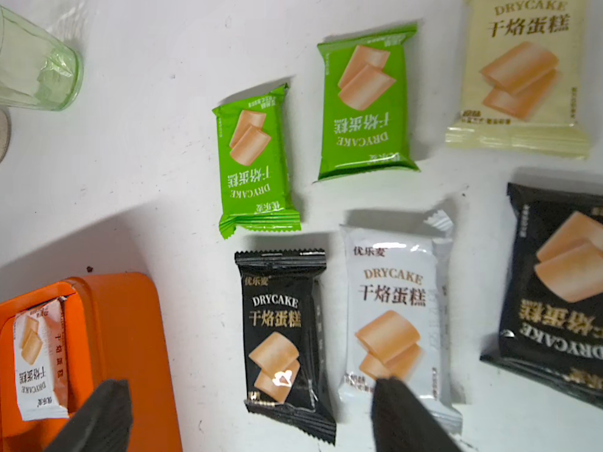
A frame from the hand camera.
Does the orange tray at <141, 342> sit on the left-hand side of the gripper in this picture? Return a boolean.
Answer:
true
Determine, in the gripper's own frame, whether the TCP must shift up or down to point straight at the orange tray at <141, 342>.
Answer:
down
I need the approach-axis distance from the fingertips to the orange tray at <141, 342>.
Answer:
11.9 centimeters
